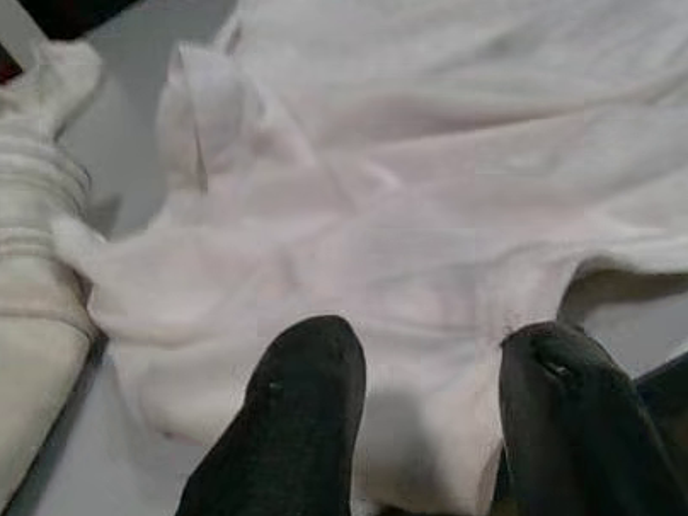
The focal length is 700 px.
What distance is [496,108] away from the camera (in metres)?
0.21

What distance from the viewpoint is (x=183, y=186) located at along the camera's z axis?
260 millimetres

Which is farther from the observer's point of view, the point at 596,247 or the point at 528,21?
the point at 528,21

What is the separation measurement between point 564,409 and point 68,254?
202 mm

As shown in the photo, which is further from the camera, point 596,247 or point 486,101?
point 486,101

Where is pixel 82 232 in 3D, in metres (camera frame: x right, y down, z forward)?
(-0.090, -0.008, 0.244)

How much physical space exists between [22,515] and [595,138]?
183 mm

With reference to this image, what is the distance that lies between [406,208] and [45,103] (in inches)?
15.79

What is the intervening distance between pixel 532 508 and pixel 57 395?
0.17m

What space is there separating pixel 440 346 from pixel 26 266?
0.511 ft

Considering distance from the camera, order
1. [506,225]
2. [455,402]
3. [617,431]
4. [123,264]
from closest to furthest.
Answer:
1. [617,431]
2. [455,402]
3. [506,225]
4. [123,264]

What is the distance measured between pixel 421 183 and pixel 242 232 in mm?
62

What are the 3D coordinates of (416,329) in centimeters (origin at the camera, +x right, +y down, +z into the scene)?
(1.8, 1.8, 16.5)

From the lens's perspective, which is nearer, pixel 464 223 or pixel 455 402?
pixel 455 402

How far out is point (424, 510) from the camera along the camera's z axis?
0.12m

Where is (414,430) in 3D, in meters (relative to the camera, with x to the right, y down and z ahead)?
(0.014, 0.034, 0.131)

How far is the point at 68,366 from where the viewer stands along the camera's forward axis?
0.701ft

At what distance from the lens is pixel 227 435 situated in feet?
0.23

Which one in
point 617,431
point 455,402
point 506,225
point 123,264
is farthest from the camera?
point 123,264

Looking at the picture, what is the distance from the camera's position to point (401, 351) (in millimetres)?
159

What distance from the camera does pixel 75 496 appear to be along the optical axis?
17.7 cm

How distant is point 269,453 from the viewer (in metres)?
0.07

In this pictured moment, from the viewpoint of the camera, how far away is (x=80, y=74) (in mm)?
548
